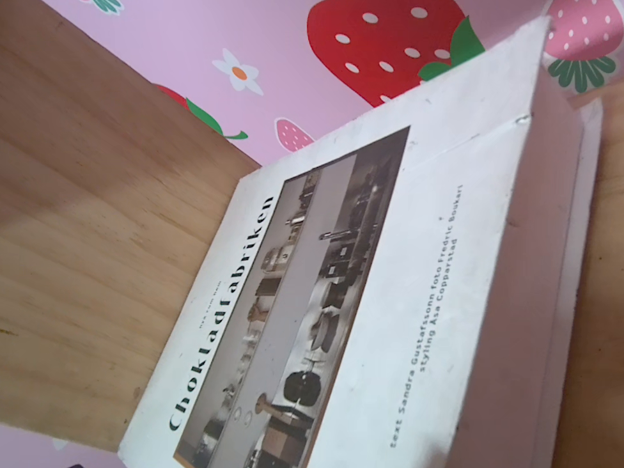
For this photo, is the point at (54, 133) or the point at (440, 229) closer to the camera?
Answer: the point at (440, 229)
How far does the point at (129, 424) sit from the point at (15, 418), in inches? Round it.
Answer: approximately 2 in
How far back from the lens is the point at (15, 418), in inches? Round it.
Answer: approximately 11 in
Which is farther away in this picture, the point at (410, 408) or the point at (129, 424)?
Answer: the point at (129, 424)
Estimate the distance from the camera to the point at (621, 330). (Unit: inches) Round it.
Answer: approximately 4 in
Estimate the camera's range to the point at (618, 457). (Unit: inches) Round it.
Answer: approximately 4 in
